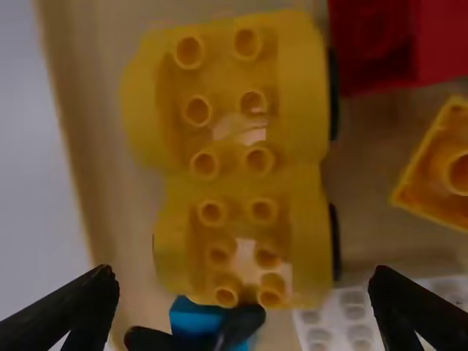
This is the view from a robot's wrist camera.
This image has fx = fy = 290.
> Lateral offset direction of the white studded plate @ (328,314) relative to the TCP: left or right?
Right
> From the wrist camera's point of view, how high or low is the tilted yellow block @ (439,168) relative to the gripper's aim?
Up: 4.0 cm
> Would a 2 cm advance of the TCP along its approach vector fall short of the white studded plate @ (328,314)?
No
> hand lined up w/ the red block @ (380,43) to within 3.9 cm?
No
> Homework: in the wrist camera image, how far above or below the gripper axis is the white studded plate @ (328,314)?
Down: 2.9 cm
> Align with the tilted yellow block @ (439,168): left or right?
Right
